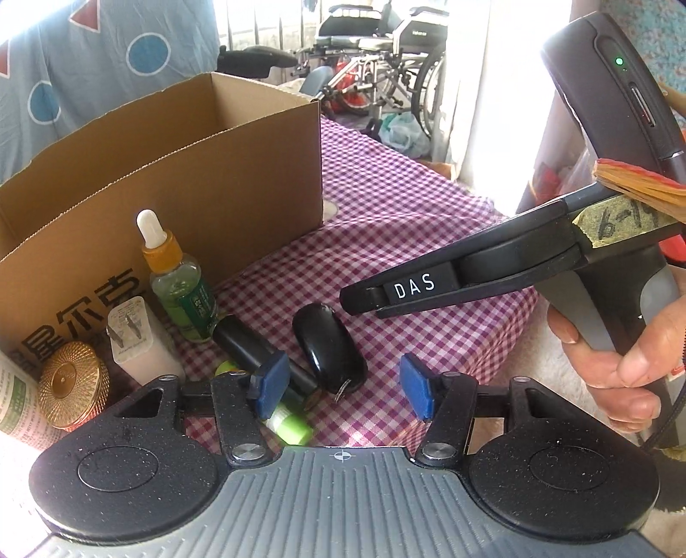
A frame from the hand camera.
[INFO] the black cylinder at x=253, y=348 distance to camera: 0.16 meters
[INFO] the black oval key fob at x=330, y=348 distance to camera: 0.16 meters
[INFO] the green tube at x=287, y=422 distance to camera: 0.14 meters
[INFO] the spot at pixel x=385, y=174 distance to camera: 0.31 meters
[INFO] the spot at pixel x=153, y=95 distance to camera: 0.25 meters
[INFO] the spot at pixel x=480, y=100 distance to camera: 0.89 meters
